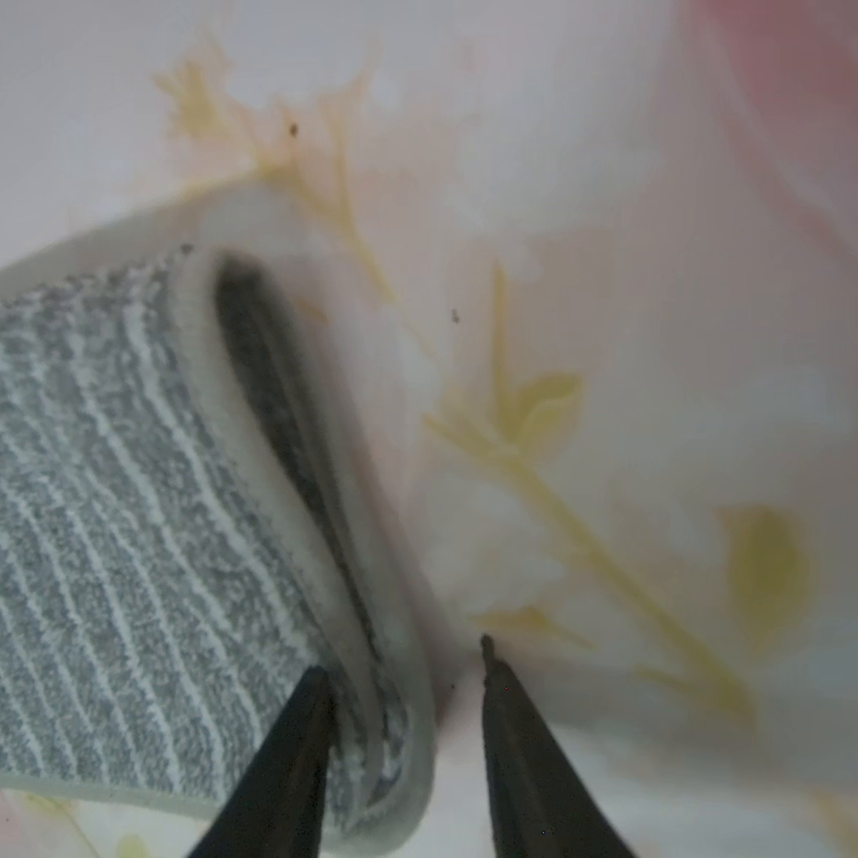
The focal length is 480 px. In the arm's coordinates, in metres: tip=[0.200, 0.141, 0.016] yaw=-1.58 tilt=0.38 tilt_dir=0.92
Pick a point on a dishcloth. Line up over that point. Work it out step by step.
Dishcloth: pixel (20, 520)
Going straight down, the gripper lands at: (416, 667)
Error right in the picture ≈ -0.092 m
Error up in the picture ≈ 0.024 m
Picture right, in the arm's axes = (cos(yaw), sin(yaw)) = (cos(-1.58), sin(-1.58)) = (-0.009, -1.000)
Picture up, in the arm's axes = (-sin(yaw), cos(yaw)) = (1.000, -0.009)
Move = error right × picture right + error up × picture up = -0.092 × (-0.009, -1.000) + 0.024 × (1.000, -0.009) = (0.025, 0.092) m
New position = tip + move = (0.200, 0.141) + (0.025, 0.092) = (0.225, 0.233) m
Length of the move = √(0.025² + 0.092²) = 0.095 m
Lined up already (within 0.02 m)? 0.095 ≥ 0.02, so no
